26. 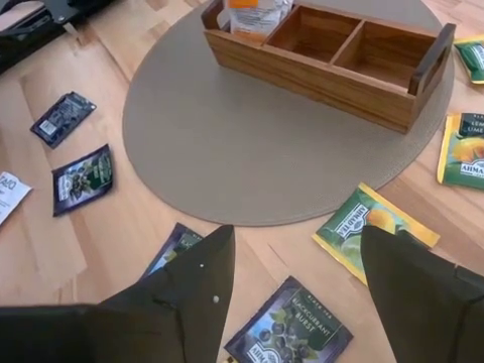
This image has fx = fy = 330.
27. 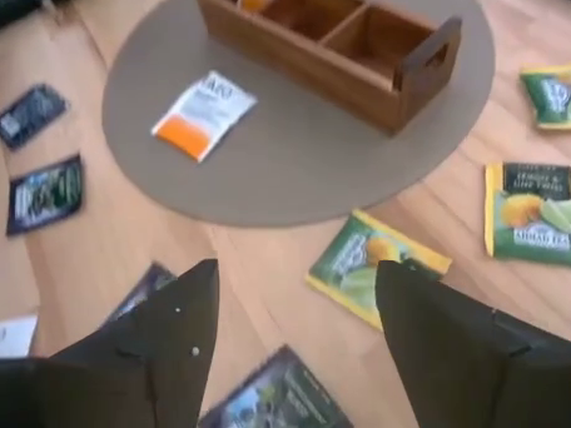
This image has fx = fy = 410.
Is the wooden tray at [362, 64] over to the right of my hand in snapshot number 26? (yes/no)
Yes
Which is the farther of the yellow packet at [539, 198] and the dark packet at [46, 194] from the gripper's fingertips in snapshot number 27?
dark packet
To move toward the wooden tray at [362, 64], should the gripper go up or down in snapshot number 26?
up
